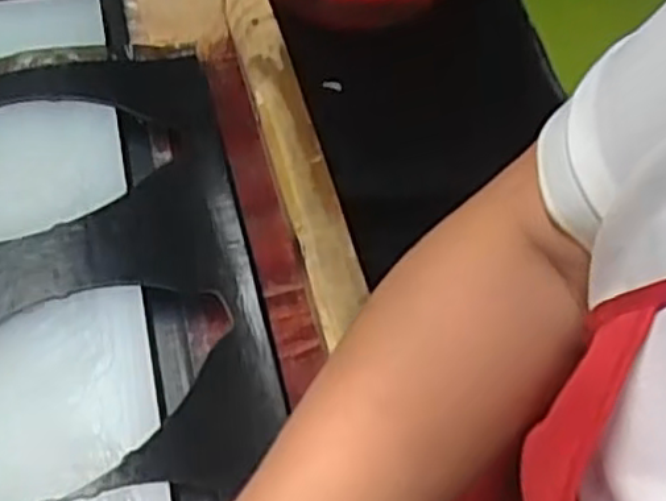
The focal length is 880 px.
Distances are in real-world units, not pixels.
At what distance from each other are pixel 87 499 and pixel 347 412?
15.1 centimetres

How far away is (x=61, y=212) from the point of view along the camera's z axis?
500mm

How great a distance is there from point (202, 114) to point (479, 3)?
0.766 meters

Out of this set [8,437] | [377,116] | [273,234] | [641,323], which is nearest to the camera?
[641,323]

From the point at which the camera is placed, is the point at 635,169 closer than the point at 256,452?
Yes

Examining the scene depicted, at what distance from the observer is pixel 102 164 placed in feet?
1.689

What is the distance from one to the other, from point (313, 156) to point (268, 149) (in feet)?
0.110

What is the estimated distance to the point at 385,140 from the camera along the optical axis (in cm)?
128.0

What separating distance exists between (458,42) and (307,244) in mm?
809

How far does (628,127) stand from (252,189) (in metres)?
0.297

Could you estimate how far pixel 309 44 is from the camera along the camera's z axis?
3.747 ft

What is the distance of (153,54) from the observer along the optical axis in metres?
0.580

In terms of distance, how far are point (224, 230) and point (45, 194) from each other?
10.8 cm

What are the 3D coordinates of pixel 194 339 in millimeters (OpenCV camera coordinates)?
(-79, 51, 500)

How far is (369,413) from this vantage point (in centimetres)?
35.2

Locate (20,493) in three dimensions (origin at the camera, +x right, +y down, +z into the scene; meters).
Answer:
(-0.149, 0.116, 0.415)

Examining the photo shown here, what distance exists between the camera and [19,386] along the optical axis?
444 millimetres

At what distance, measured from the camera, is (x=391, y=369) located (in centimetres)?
35.8

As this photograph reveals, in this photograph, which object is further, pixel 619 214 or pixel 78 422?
pixel 78 422

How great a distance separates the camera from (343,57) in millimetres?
1179

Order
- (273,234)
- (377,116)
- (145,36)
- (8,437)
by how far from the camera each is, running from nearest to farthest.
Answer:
(8,437) → (273,234) → (145,36) → (377,116)

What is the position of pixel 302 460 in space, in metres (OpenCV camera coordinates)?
(-0.012, 0.080, 0.343)

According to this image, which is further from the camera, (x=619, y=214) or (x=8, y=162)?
(x=8, y=162)
